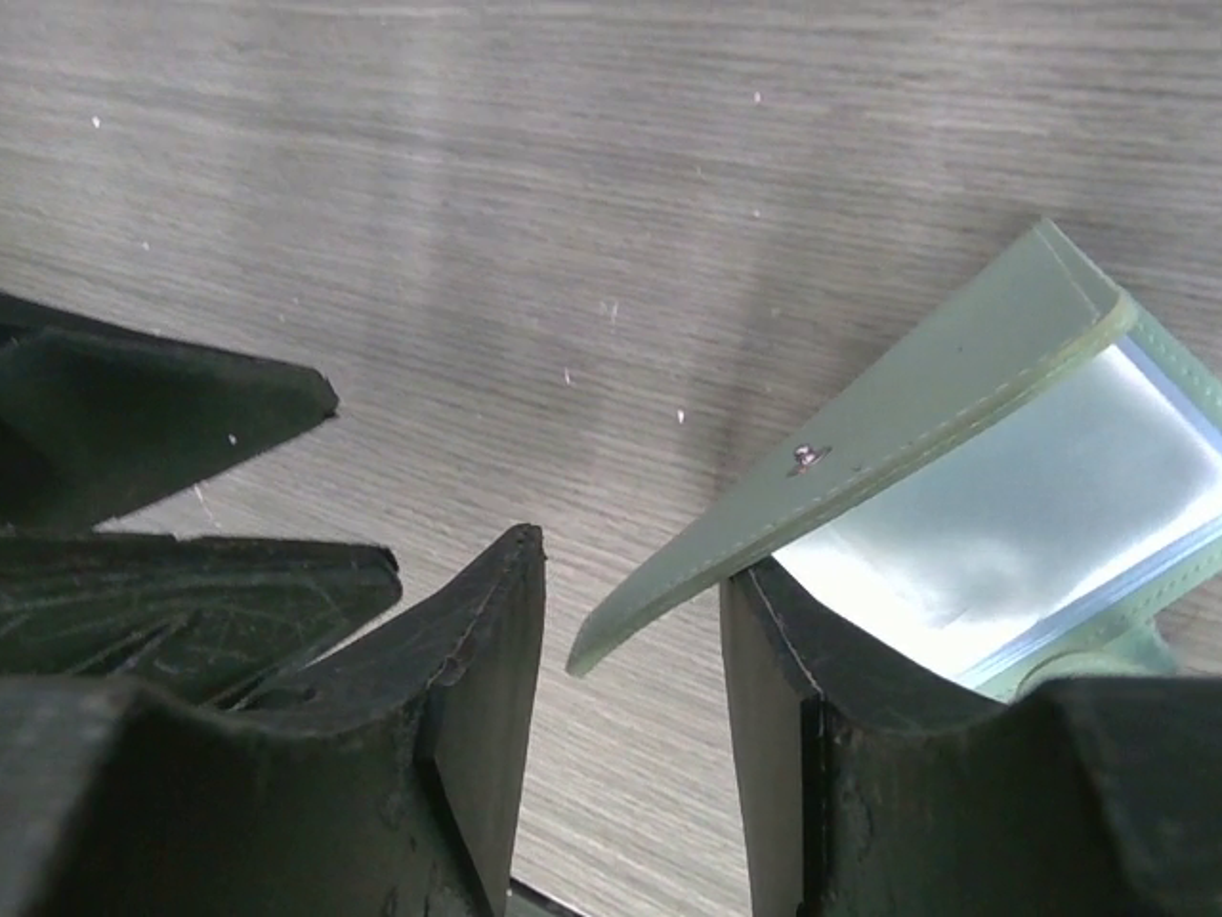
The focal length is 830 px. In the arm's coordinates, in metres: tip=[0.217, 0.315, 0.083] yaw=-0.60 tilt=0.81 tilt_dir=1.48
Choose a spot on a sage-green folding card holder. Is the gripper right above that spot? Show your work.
Sage-green folding card holder: pixel (1032, 478)
Spot straight below the gripper: (759, 481)
Error right in the image ≈ 0.063 m
Error up in the image ≈ 0.012 m
Image right, in the arm's axes = (cos(yaw), sin(yaw)) = (cos(-0.60), sin(-0.60)) = (0.825, -0.565)
Image up, in the arm's axes = (-sin(yaw), cos(yaw)) = (0.565, 0.825)
Move = error right × image right + error up × image up = 0.063 × (0.825, -0.565) + 0.012 × (0.565, 0.825) = (0.059, -0.026) m
Target = tip + move = (0.217, 0.315) + (0.059, -0.026) = (0.276, 0.289) m
Length of the move = √(0.059² + (-0.026)²) = 0.064 m
Lined up (within 0.02 m)? 0.064 ≥ 0.02, so no
